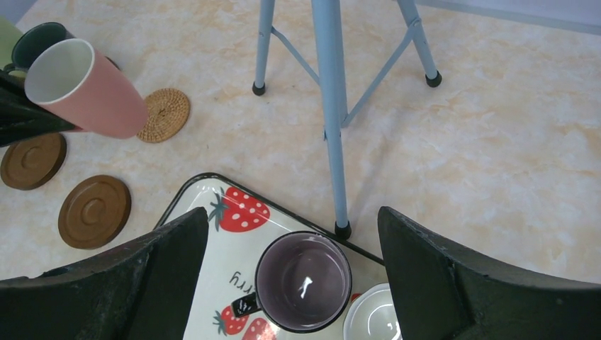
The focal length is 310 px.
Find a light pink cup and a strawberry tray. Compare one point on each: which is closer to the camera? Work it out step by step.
Light pink cup: pixel (76, 92), depth ~ 30.0 cm
Strawberry tray: pixel (241, 237), depth ~ 39.1 cm
Comparison: 30.0 < 39.1
Closer to the camera: light pink cup
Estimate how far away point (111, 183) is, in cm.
44.8
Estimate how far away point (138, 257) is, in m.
0.084
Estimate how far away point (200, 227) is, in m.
0.134
